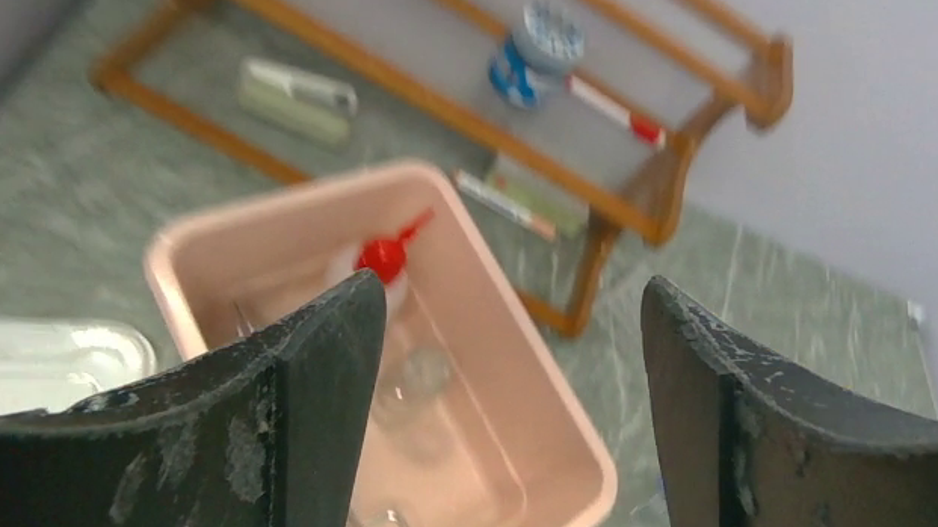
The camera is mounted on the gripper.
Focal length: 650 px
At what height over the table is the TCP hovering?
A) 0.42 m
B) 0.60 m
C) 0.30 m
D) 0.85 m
A) 0.42 m
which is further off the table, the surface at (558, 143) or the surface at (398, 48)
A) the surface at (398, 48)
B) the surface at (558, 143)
B) the surface at (558, 143)
